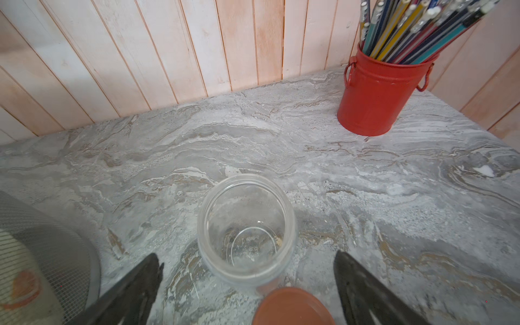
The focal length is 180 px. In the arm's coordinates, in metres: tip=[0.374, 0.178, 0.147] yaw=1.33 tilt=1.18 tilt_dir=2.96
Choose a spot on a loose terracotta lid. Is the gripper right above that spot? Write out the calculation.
Loose terracotta lid: pixel (293, 308)
Going straight down, the gripper lands at: (259, 280)
Error right in the image: about 0.025 m
Error up in the image: about -0.010 m
Image right, in the arm's axes = (cos(yaw), sin(yaw)) = (cos(1.33), sin(1.33)) = (0.238, 0.971)
Image up, in the arm's axes = (-sin(yaw), cos(yaw)) = (-0.971, 0.238)
Move = error right * image right + error up * image up = 0.025 * (0.238, 0.971) + (-0.010) * (-0.971, 0.238) = (0.016, 0.022) m
Target = tip + move = (0.374, 0.178) + (0.016, 0.022) = (0.390, 0.200) m
Length of the move = sqrt(0.016^2 + 0.022^2) = 0.027 m
Lined up (within 0.02 m)? 0.027 >= 0.02, so no
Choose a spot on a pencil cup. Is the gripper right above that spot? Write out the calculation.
Pencil cup: pixel (371, 95)
Going straight down, the gripper lands at: (259, 280)
Error right in the image: about 0.171 m
Error up in the image: about 0.221 m
Image right, in the arm's axes = (cos(yaw), sin(yaw)) = (cos(1.33), sin(1.33)) = (0.238, 0.971)
Image up, in the arm's axes = (-sin(yaw), cos(yaw)) = (-0.971, 0.238)
Move = error right * image right + error up * image up = 0.171 * (0.238, 0.971) + 0.221 * (-0.971, 0.238) = (-0.174, 0.219) m
Target = tip + move = (0.374, 0.178) + (-0.174, 0.219) = (0.200, 0.397) m
Length of the move = sqrt((-0.174)^2 + 0.219^2) = 0.280 m
Lined up (within 0.02 m)? 0.280 >= 0.02, so no
